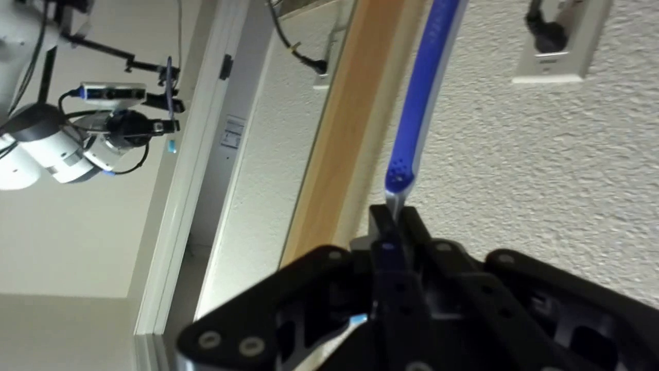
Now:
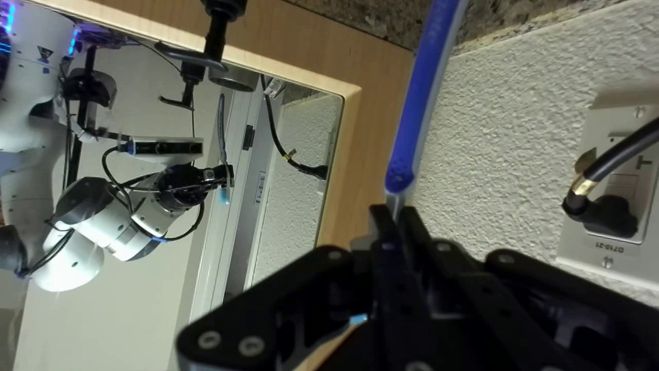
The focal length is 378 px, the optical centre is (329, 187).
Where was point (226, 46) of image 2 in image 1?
out of view
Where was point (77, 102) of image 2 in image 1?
[54, 4]
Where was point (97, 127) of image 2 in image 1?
[73, 33]
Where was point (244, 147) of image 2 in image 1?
[221, 77]
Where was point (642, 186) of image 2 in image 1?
[574, 17]
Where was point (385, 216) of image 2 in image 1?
on the gripper
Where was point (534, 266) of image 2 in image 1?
on the gripper
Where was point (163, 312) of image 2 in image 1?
[125, 240]
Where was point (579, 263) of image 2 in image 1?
[528, 78]
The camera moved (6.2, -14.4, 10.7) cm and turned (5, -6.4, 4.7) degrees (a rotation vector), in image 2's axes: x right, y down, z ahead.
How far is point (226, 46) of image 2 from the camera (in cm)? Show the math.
Same point in image 1: out of view, so can't triangulate
Estimated depth ≈ 33.2 cm
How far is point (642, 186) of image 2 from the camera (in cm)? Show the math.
Same point in image 1: (574, 17)
Lens distortion: small
Without the rotation = (574, 17) rotated by (-5, 6.4, -4.7) degrees = (613, 22)
Shift in y = 22 - 186 = -164 px
Pixels from centre = 22 - 187 = -165 px
Depth = (focal length · move down - pixels from centre · move ahead) / shift = (378 · (-14.4) - (-165) · 10.7) / (-164) = (-5443.2 - (-1765.5)) / (-164) = -3677.7 / (-164) = 22.4 cm
